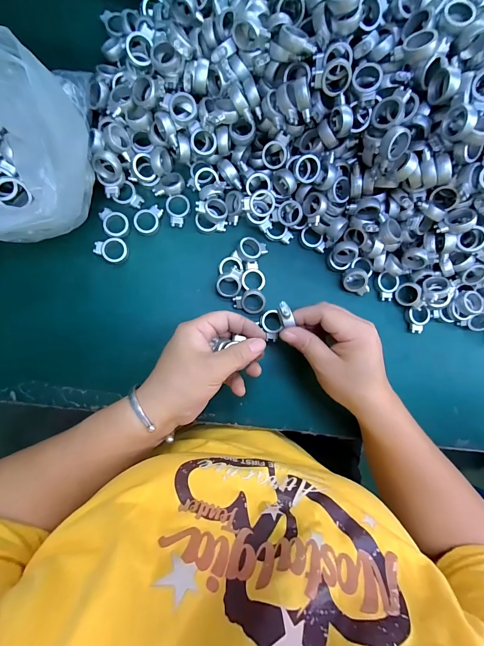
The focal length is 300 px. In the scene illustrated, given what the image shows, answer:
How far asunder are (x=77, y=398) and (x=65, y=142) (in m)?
0.23

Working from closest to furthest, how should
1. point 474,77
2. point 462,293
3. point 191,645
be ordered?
point 191,645 < point 474,77 < point 462,293

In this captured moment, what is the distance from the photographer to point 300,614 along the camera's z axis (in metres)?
0.15

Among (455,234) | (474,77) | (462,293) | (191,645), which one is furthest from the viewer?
(462,293)

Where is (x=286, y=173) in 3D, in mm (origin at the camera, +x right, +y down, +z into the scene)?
(45, -151, 301)

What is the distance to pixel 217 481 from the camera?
0.21m

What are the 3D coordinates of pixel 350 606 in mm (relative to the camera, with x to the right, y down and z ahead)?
(60, 155, 166)

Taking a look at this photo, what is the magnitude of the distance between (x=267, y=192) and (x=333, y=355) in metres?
0.17

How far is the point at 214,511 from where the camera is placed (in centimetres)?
19.5

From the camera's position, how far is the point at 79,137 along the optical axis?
0.792 feet

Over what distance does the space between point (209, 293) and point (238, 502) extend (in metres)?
0.20

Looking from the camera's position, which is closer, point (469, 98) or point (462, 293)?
point (469, 98)

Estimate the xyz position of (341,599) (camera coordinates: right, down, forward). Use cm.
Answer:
(5.5, 15.4, 16.8)

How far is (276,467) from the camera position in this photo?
0.24 metres

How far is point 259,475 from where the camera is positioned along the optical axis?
230 mm

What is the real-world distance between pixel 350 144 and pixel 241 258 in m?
0.15

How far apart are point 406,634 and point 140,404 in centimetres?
20.6

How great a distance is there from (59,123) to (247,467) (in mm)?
300

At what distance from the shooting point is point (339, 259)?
1.085ft

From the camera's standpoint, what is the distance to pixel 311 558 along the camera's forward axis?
178 mm

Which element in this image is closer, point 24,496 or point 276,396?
point 24,496

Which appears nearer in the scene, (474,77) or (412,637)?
(412,637)

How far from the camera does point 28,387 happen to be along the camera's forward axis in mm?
302
